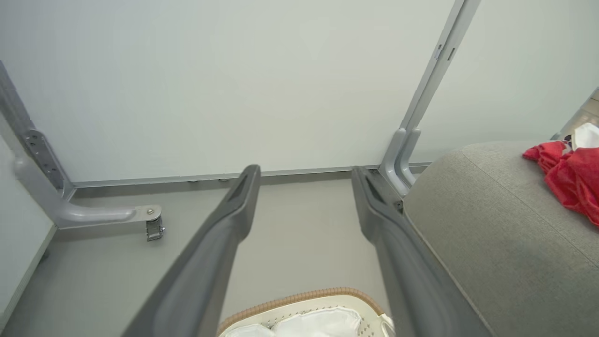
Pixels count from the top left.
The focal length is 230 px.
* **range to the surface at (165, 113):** 52.2 cm.
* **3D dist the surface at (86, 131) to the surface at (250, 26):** 43.6 cm.
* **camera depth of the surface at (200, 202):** 67.8 cm.
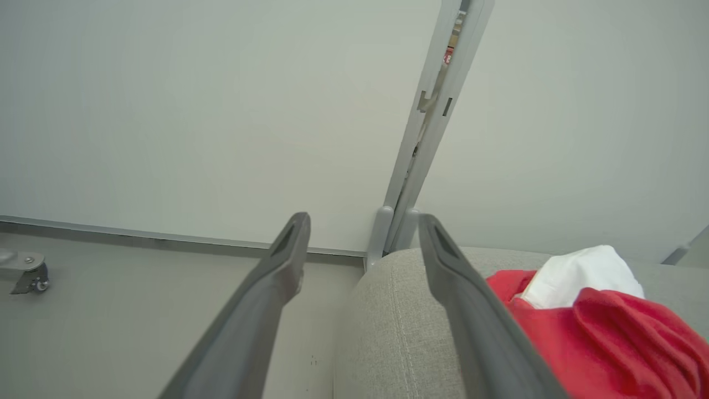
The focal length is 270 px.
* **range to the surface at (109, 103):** 48.0 cm.
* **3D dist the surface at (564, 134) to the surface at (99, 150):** 96.6 cm.
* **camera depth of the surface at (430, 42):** 47.0 cm.
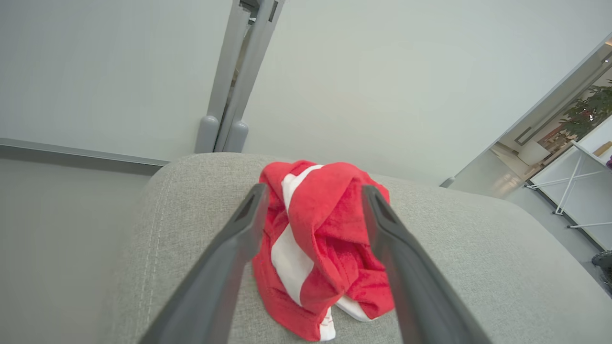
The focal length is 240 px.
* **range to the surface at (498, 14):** 55.0 cm.
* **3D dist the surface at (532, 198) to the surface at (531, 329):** 360.7 cm.
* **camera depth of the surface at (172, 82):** 47.4 cm.
